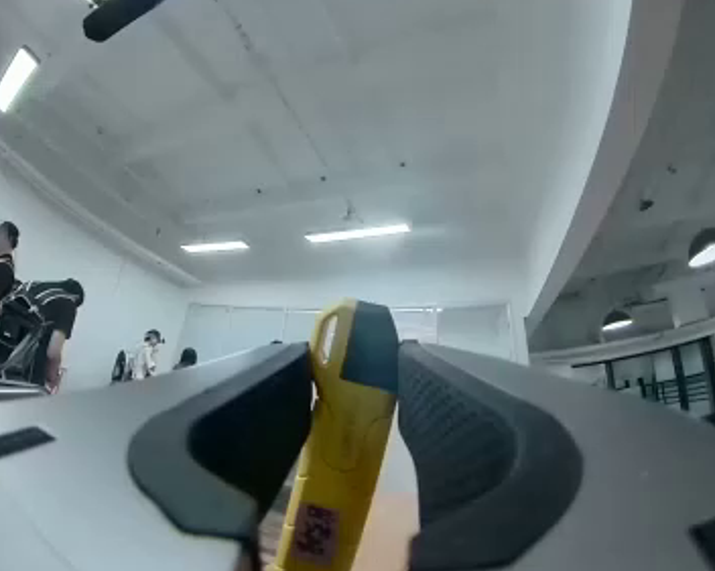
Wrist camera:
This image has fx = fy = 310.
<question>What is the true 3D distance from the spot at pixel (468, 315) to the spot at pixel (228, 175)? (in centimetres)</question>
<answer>approx 385.1 centimetres</answer>
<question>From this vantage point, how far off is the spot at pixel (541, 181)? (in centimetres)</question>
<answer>Approximately 220.0 centimetres.</answer>
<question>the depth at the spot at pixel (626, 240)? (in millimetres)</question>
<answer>About 3992 millimetres from the camera.</answer>
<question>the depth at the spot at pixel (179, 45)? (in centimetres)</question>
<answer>218.9 centimetres or so.</answer>
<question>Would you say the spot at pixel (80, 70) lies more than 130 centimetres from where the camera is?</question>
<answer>Yes.</answer>
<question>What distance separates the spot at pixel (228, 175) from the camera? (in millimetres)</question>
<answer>Close to 4050 millimetres.</answer>
